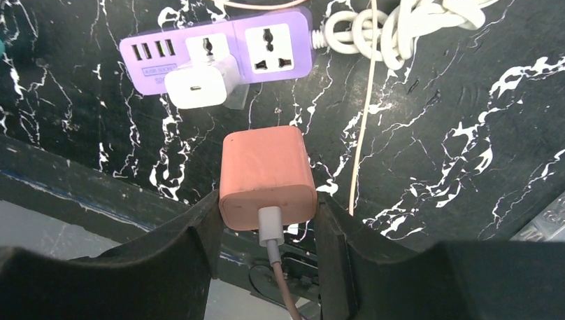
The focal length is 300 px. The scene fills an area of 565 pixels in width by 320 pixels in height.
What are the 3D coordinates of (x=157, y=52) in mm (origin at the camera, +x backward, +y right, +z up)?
(-248, -102, 88)

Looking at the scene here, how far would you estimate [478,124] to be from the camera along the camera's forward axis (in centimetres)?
26.5

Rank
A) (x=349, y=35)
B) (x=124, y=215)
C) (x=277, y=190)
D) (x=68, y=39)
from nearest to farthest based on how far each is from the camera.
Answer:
1. (x=277, y=190)
2. (x=349, y=35)
3. (x=68, y=39)
4. (x=124, y=215)

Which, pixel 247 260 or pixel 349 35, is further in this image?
pixel 247 260

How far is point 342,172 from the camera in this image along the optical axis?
1.033ft

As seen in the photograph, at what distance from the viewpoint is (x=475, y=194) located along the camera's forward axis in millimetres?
302

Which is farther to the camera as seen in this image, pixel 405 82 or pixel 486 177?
pixel 486 177

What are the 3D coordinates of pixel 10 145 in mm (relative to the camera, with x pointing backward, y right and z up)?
(-377, -340, 18)

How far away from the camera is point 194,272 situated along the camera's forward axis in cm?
9.4

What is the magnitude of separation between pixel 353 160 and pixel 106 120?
10.55 inches

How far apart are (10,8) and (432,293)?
15.65 inches

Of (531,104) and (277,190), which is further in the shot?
(531,104)

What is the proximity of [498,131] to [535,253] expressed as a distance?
0.286m

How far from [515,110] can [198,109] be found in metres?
0.287

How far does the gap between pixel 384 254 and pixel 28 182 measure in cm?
49.6

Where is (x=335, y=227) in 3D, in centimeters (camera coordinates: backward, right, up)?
(-9.3, 1.7, -2.1)

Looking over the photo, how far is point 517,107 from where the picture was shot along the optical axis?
25.2 cm

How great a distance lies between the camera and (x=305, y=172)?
0.435ft

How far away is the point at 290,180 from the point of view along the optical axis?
0.129 m

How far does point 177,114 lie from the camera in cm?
31.1

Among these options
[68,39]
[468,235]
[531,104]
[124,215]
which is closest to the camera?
[531,104]

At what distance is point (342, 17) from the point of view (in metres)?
0.231

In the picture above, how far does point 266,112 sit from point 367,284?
0.252 m
